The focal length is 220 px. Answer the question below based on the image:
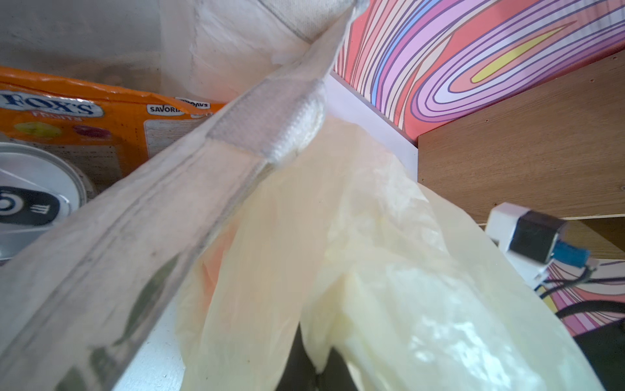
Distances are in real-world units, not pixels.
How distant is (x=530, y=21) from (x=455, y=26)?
113 mm

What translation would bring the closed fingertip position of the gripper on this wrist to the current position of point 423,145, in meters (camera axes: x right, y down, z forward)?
(0.313, -0.177, 0.534)

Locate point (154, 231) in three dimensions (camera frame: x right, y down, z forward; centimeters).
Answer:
(-4.6, 1.1, 6.2)

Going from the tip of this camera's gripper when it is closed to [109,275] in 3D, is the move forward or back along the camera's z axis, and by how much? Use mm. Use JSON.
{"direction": "back", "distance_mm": 37}

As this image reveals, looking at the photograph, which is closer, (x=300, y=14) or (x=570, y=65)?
(x=300, y=14)

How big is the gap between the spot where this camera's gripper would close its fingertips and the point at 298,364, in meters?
0.032

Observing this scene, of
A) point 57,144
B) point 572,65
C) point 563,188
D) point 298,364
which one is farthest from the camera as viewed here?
point 572,65

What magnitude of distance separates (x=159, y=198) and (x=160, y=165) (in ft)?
0.052

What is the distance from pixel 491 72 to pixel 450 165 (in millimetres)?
194

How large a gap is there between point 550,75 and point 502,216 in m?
0.473

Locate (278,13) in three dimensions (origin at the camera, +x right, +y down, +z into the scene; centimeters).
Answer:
(-1.8, -8.2, 10.7)

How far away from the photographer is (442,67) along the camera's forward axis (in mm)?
460

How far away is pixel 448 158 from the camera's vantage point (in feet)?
1.814

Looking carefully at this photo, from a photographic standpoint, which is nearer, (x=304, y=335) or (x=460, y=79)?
(x=304, y=335)

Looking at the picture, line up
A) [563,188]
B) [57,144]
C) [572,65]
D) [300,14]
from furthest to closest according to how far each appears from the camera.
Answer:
[572,65] > [563,188] > [57,144] > [300,14]

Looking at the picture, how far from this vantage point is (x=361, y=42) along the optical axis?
441 millimetres

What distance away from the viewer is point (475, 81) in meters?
0.474

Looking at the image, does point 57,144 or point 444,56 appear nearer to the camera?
point 57,144

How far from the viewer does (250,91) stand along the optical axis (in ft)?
0.302

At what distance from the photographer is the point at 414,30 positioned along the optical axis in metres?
0.407

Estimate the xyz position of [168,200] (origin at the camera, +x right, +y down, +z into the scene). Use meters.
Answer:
(-0.045, 0.002, 0.067)

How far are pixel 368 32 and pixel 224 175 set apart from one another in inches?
18.57

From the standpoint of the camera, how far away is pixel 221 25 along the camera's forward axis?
4.69 inches

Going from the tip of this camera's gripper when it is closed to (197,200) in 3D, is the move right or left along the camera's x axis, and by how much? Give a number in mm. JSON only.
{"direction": "left", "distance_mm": 35}

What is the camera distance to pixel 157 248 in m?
0.060

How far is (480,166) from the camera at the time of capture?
0.485 m

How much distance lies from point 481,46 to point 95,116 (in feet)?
1.872
